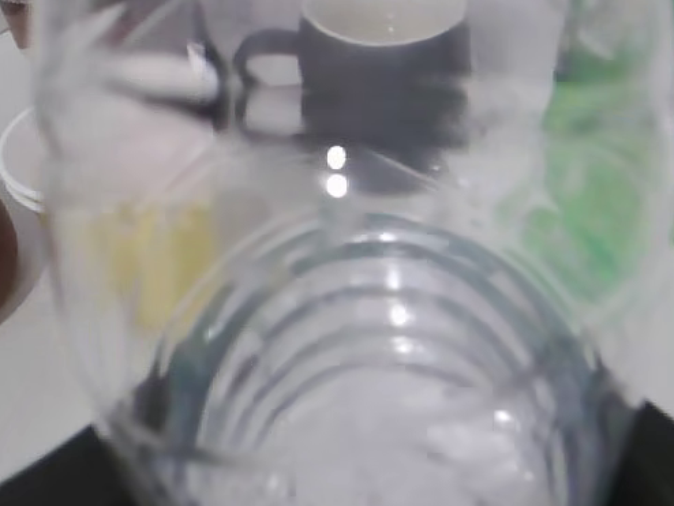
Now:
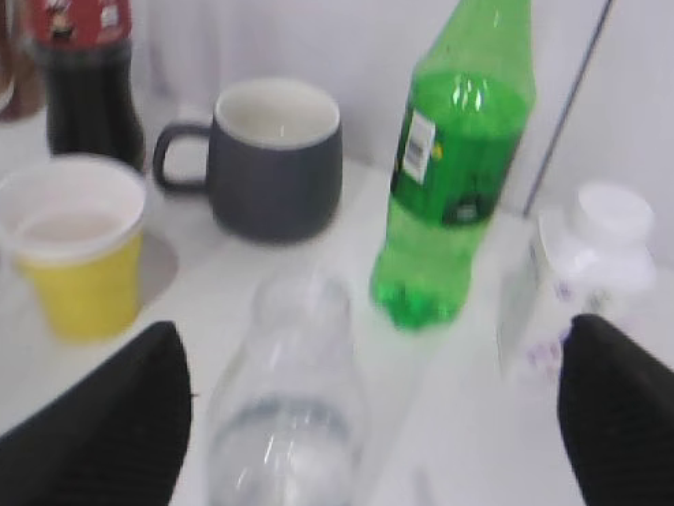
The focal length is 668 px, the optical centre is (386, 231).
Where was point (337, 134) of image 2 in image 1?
[463, 30]
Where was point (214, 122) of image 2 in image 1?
[302, 22]
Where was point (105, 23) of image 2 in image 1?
out of view
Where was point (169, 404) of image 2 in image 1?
on the gripper
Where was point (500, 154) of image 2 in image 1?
out of view
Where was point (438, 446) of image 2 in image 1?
hidden
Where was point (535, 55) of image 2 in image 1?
out of view
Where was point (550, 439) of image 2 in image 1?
out of view
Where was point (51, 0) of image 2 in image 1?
out of view
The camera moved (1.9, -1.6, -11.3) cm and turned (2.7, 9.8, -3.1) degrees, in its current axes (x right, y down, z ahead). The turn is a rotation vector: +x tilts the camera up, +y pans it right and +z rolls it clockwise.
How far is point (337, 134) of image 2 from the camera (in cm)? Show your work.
Match in image 1: (463, 30)
Lens distortion: small
Without the rotation = (463, 30) rotated by (-2.7, -9.8, 3.1) degrees = (358, 66)
Shift in y = 66 - 134 = -68 px
Pixels from centre = 66 - 231 = -165 px
Depth = (focal length * move down - pixels from centre * move ahead) / shift = (668 * (-1.6) - (-165) * (-11.3)) / (-68) = (-1068.8 - 1864.5) / (-68) = -2933.3 / (-68) = 43.1 cm
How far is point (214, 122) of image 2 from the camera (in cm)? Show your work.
Match in image 1: (302, 22)
Lens distortion: small
Without the rotation = (302, 22) rotated by (-2.7, -9.8, 3.1) degrees = (195, 42)
Shift in y = 42 - 122 = -80 px
Pixels from centre = 42 - 231 = -189 px
Depth = (focal length * move down - pixels from centre * move ahead) / shift = (668 * (-1.6) - (-189) * (-11.3)) / (-80) = (-1068.8 - 2135.7) / (-80) = -3204.5 / (-80) = 40.1 cm
